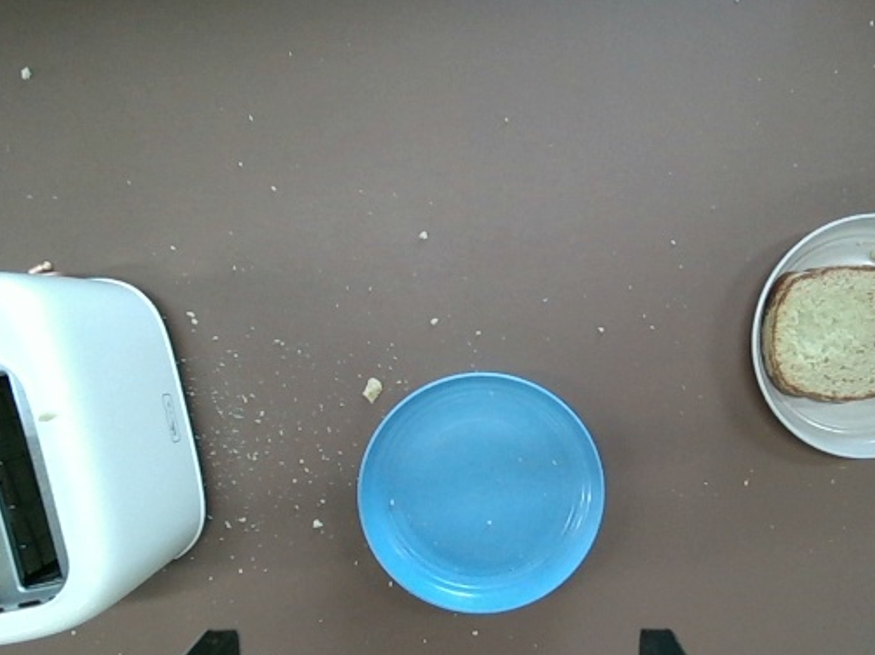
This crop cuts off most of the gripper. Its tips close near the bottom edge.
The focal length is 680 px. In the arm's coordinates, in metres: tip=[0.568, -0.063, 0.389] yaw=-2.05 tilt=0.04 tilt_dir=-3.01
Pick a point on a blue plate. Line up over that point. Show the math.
Blue plate: at (481, 476)
Where the gripper would land: (461, 407)
Offset right in the image ≈ 0.016 m
Offset up in the image ≈ -0.058 m
Image right, in the arm's axes = (cos(yaw), sin(yaw)) = (cos(-2.05), sin(-2.05)) = (-0.461, -0.887)
Image up, in the arm's axes = (-sin(yaw), cos(yaw)) = (0.887, -0.461)
Move = offset right * image right + offset up * image up = 0.016 * (-0.461, -0.887) + (-0.058) * (0.887, -0.461) = (-0.059, 0.013) m
New position = tip + move = (0.568, -0.063) + (-0.059, 0.013) = (0.509, -0.050) m
Length of the move = sqrt((-0.059)^2 + 0.013^2) = 0.060 m
Lined up before moving (within 0.02 m)? 0.060 >= 0.02, so no
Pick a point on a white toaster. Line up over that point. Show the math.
White toaster: at (51, 371)
Where the gripper would land: (461, 407)
Offset right in the image ≈ -0.233 m
Offset up in the image ≈ 0.049 m
Image right, in the arm's axes = (cos(yaw), sin(yaw)) = (cos(-2.05), sin(-2.05)) = (-0.461, -0.887)
Image up, in the arm's axes = (-sin(yaw), cos(yaw)) = (0.887, -0.461)
Move = offset right * image right + offset up * image up = -0.233 * (-0.461, -0.887) + 0.049 * (0.887, -0.461) = (0.151, 0.184) m
New position = tip + move = (0.568, -0.063) + (0.151, 0.184) = (0.719, 0.121) m
Length of the move = sqrt(0.151^2 + 0.184^2) = 0.238 m
Lined up before moving (within 0.02 m)? 0.238 >= 0.02, so no
